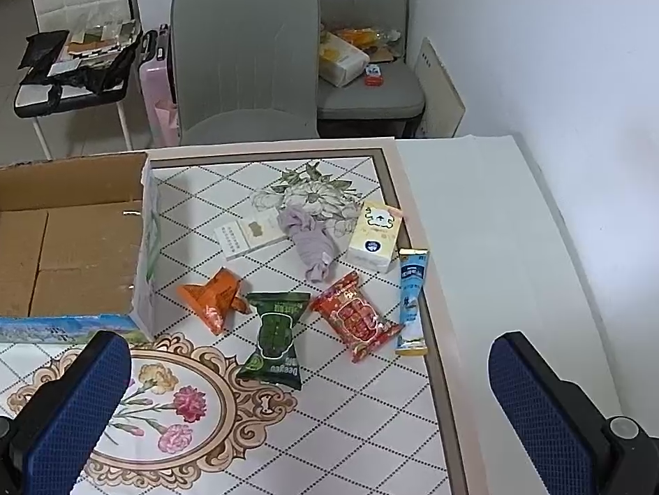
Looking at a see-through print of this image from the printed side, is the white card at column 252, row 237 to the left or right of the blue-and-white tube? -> Left.
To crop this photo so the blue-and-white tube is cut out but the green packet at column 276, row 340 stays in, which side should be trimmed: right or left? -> Right.
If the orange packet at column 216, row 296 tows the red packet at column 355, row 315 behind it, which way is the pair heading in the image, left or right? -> Left.
